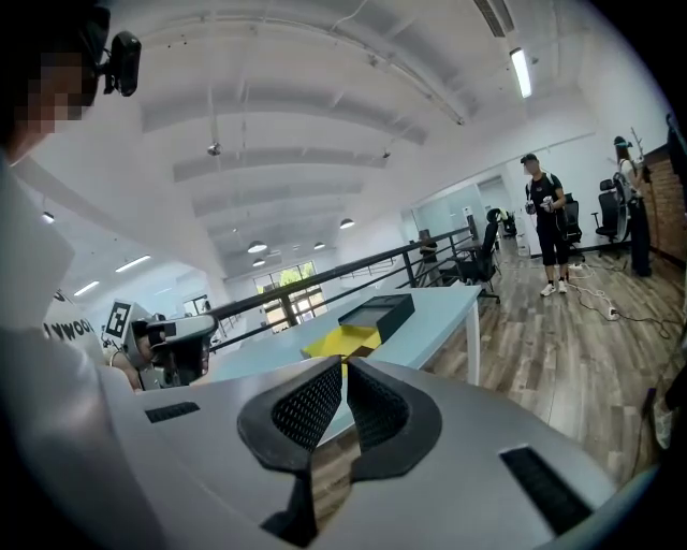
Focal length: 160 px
Looking at this photo, what's the depth of point column 466, row 167?
Answer: ~2.85 meters
Give the pixel coordinates of any box.
Answer: column 359, row 328
